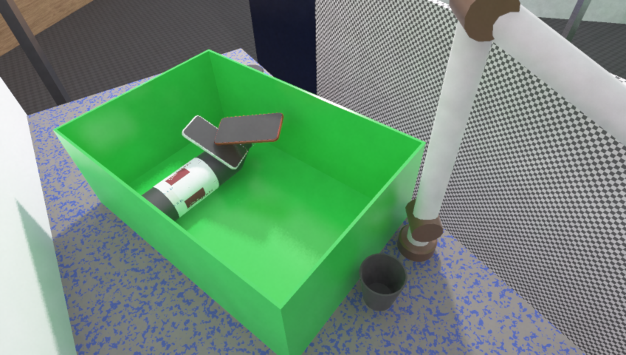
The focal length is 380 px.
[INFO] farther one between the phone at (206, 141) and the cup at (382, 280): the phone
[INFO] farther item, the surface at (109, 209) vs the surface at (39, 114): the surface at (39, 114)
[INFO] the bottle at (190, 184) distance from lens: 82 centimetres
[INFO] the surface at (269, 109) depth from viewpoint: 93 centimetres
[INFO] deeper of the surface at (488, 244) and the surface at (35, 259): the surface at (488, 244)
